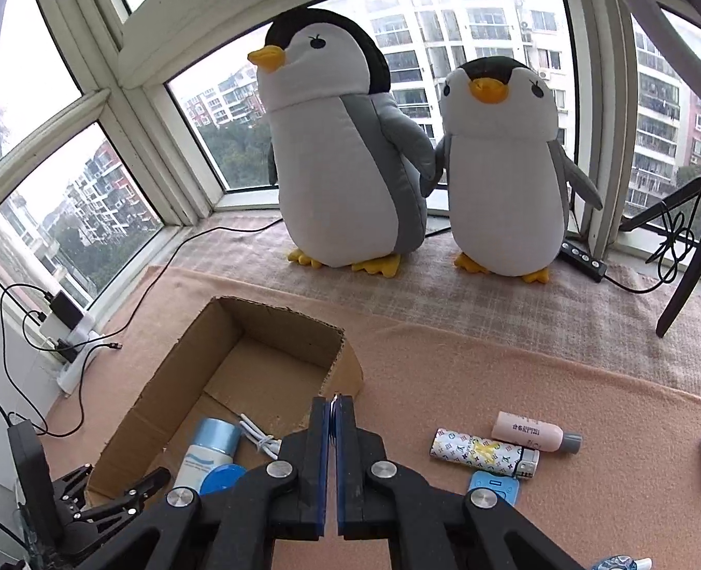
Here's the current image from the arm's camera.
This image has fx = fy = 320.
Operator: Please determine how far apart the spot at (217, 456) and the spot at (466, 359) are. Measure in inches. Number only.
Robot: 9
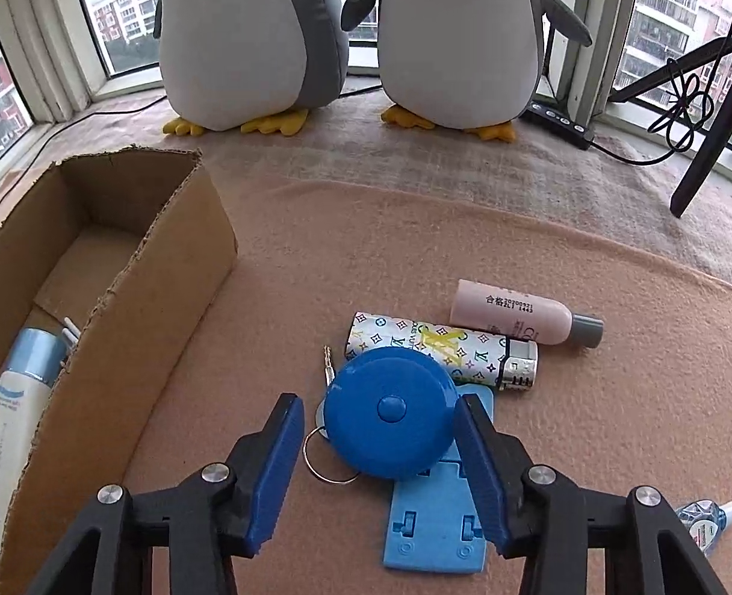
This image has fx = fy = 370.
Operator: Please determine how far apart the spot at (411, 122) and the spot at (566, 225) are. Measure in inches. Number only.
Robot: 6
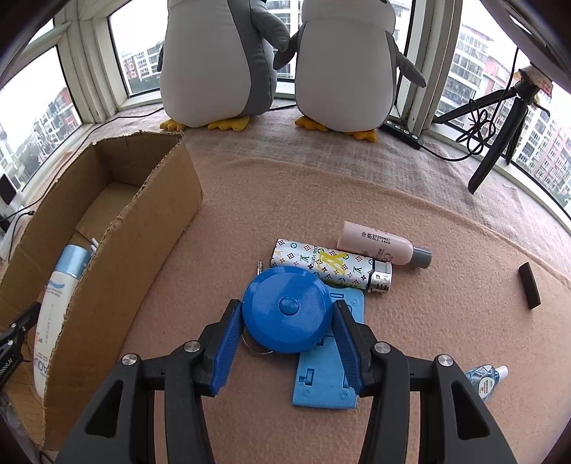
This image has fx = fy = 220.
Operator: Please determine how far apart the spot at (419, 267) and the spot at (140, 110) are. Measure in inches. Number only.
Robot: 23
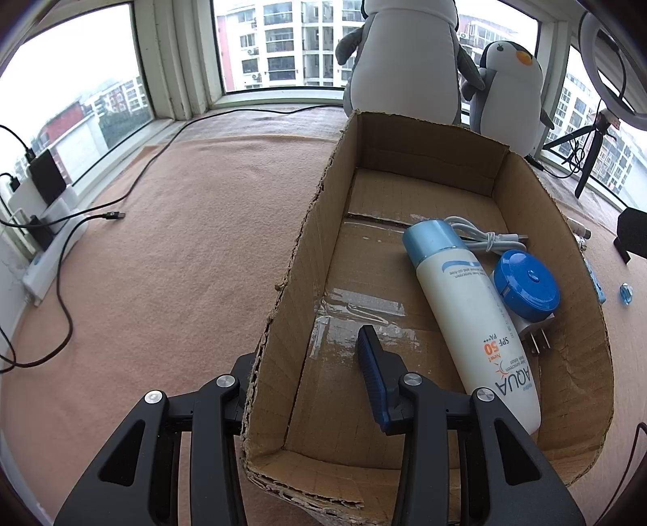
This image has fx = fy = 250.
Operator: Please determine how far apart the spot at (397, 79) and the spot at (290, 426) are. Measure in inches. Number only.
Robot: 14
